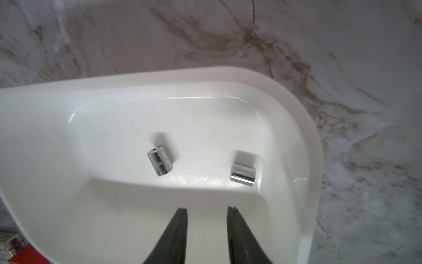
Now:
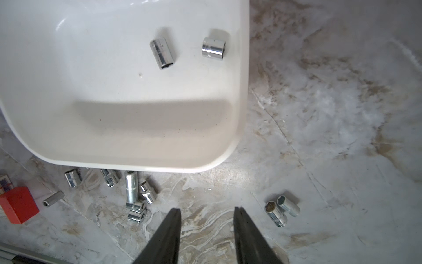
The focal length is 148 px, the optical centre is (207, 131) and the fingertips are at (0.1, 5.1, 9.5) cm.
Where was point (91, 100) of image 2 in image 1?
[108, 178]
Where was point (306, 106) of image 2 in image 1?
[351, 205]
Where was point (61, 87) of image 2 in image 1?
[75, 170]
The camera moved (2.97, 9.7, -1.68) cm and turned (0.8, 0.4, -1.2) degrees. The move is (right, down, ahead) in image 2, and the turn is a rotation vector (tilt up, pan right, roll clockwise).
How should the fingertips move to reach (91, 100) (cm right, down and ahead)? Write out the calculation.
In image 1: (108, 178)
Lens distortion: small
With the camera's turn undone = (108, 178) rotated by (-0.8, -0.4, 1.2) degrees = (105, 178)
Parallax in y = 178 - 100 = 78 px
Pixels from centre = 178 - 131 = 47 px
Depth = (focal length × move down - pixels from centre × move ahead) / parallax = (148 × 9.7 - 47 × (-1.68)) / 78 = (1435.6 - (-78.96)) / 78 = 1514.56 / 78 = 19.4 cm
Right of the camera ≈ -15.3 cm
Down from the camera ≈ -3.8 cm
From the fingertips = (right, down, depth) - fingertips = (-15.3, -3.8, 19.4) - (0.1, 5.1, 9.5) = (-15.4, -8.9, 9.9) cm
Between the fingers? no
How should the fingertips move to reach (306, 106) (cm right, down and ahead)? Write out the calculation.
In image 1: (351, 205)
Lens distortion: small
With the camera's turn undone = (351, 205) rotated by (-0.8, -0.4, 1.2) degrees = (348, 210)
Parallax in y = 210 - 106 = 104 px
Pixels from centre = 210 - 131 = 79 px
Depth = (focal length × move down - pixels from centre × move ahead) / parallax = (148 × 9.7 - 79 × (-1.68)) / 104 = (1435.6 - (-132.72)) / 104 = 1568.32 / 104 = 15.1 cm
Right of the camera ≈ 10.1 cm
Down from the camera ≈ -2.4 cm
From the fingertips = (right, down, depth) - fingertips = (10.1, -2.4, 15.1) - (0.1, 5.1, 9.5) = (10.0, -7.5, 5.6) cm
Between the fingers? no
